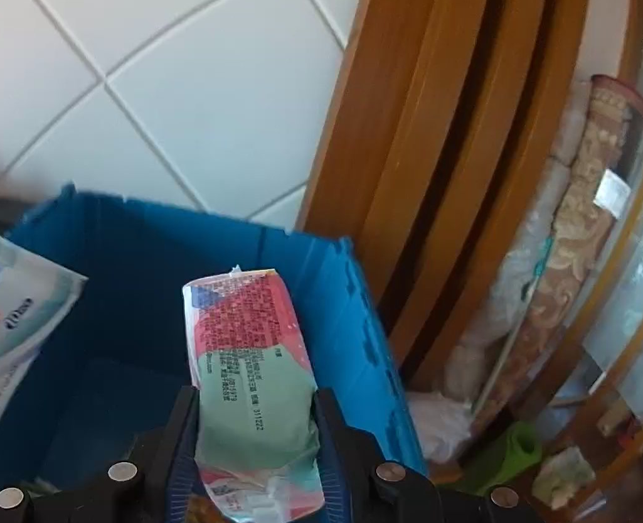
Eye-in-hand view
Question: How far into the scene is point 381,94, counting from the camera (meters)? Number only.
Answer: 0.593

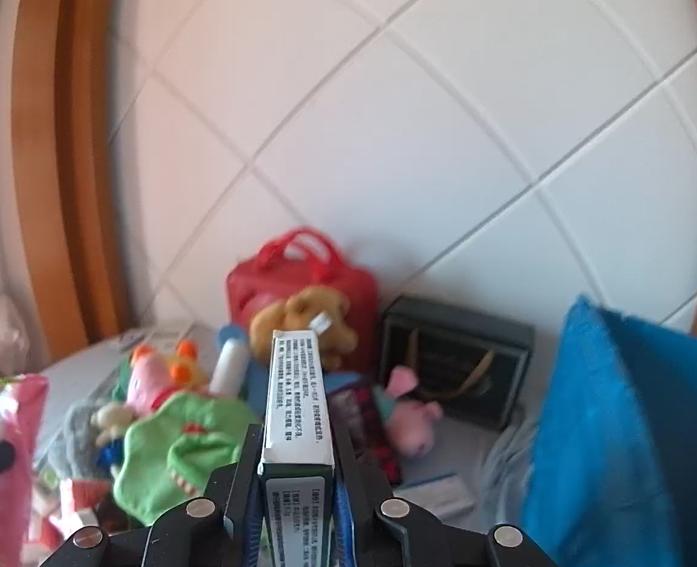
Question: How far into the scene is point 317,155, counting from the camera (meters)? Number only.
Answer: 0.720

